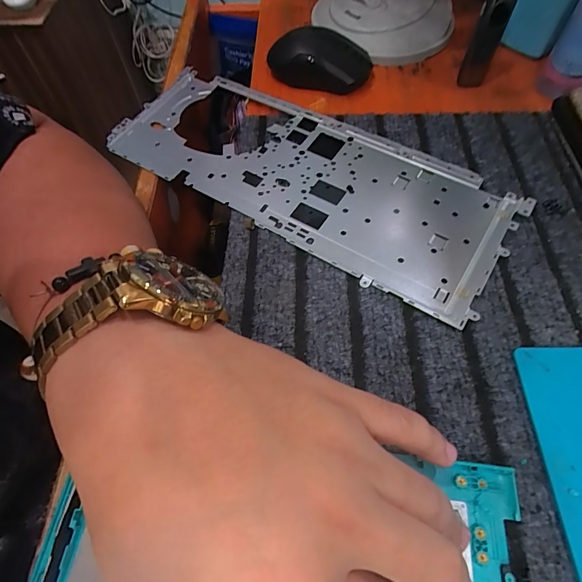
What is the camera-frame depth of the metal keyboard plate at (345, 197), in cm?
31.6
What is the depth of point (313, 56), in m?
0.35
